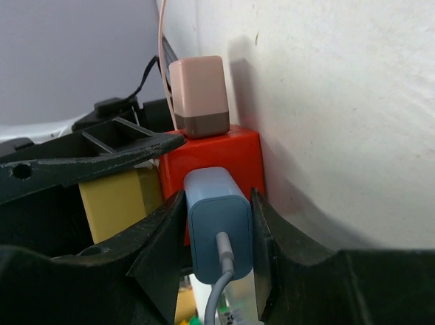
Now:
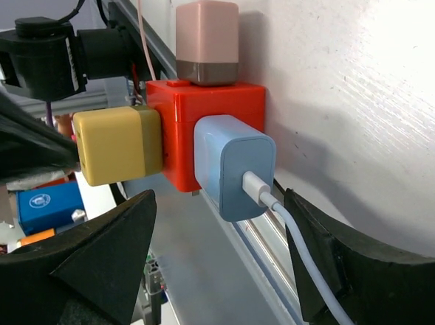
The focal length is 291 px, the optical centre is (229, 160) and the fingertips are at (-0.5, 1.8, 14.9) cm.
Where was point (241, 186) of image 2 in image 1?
[216, 247]
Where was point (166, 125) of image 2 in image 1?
[162, 181]
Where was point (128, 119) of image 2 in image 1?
[127, 177]
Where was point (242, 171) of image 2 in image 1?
[215, 231]
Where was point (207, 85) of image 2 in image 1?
[199, 137]
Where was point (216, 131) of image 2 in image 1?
[195, 188]
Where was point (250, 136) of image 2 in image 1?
[220, 196]
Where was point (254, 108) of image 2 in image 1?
[247, 156]
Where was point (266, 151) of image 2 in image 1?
[239, 210]
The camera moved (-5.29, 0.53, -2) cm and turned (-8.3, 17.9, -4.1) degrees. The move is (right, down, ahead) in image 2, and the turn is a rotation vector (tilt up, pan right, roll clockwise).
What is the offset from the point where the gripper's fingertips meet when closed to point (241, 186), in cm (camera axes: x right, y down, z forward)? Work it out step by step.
Same point in image 1: (216, 247)
Lens distortion: small
Without the rotation = (216, 247) rotated by (8.3, -17.9, 4.1) degrees = (117, 202)
Disparity in x = 117 − 241 = -124 px
Pixels from centre = 117 − 229 = -112 px
Depth = (focal length × move right − pixels from centre × move ahead) ÷ disparity = (291 × (-5.29) − (-112) × (-2)) ÷ (-124) = (-1539.39 − 224) ÷ (-124) = -1763.39 ÷ (-124) = 14.2 cm
Right of the camera = (x − centre x) × depth ÷ focal length = (241 − 229) × 14.2 ÷ 291 = 0.6 cm
Down from the camera = (y − centre y) × depth ÷ focal length = (186 − 160) × 14.2 ÷ 291 = 1.3 cm
From the fingertips = (right, down, depth) − fingertips = (0.6, 1.3, 14.2) − (-0.5, 1.8, 14.9) = (1.1, -0.5, -0.7) cm
Between the fingers? yes
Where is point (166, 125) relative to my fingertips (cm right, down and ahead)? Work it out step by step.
Same point in image 1: (162, 181)
Lens distortion: small
Without the rotation = (162, 181) rotated by (8.3, -17.9, 4.1) degrees = (55, 129)
Disparity in x = 55 − 166 = -111 px
Pixels from centre = 55 − 229 = -174 px
Depth = (focal length × move right − pixels from centre × move ahead) ÷ disparity = (291 × (-5.29) − (-174) × (-2)) ÷ (-111) = (-1539.39 − 348) ÷ (-111) = -1887.39 ÷ (-111) = 17.0 cm
Right of the camera = (x − centre x) × depth ÷ focal length = (166 − 229) × 17.0 ÷ 291 = -3.7 cm
Down from the camera = (y − centre y) × depth ÷ focal length = (125 − 160) × 17.0 ÷ 291 = -2.0 cm
From the fingertips = (right, down, depth) − fingertips = (-3.7, -2.0, 17.0) − (-0.5, 1.8, 14.9) = (-3.2, -3.8, 2.1) cm
Between the fingers? no
